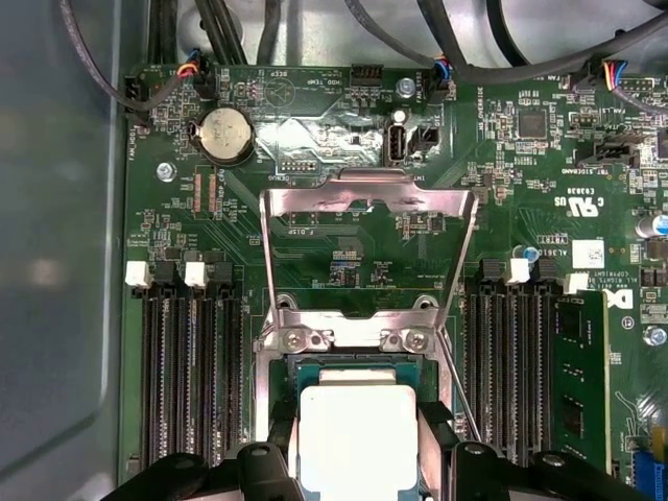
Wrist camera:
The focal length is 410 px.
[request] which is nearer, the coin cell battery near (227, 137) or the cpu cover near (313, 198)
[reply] cpu cover
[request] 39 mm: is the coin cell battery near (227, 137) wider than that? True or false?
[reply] False.
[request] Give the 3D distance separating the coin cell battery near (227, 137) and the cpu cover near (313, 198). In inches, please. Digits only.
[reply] 2.5
